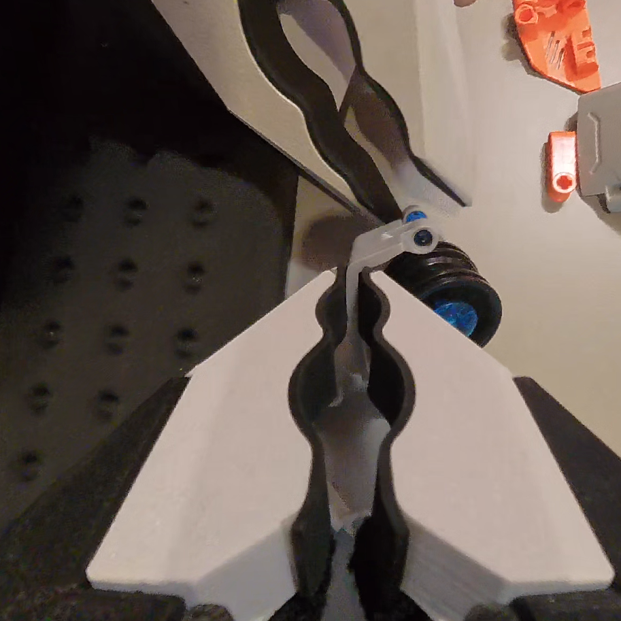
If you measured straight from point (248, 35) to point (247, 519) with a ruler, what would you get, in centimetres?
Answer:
12.5 cm.
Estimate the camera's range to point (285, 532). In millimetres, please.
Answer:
68 mm.
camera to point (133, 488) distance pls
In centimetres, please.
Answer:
7.6 cm.
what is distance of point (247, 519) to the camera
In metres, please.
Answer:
0.070 m.
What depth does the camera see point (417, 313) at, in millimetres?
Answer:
111 mm.
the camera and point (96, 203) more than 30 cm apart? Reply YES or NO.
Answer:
NO.
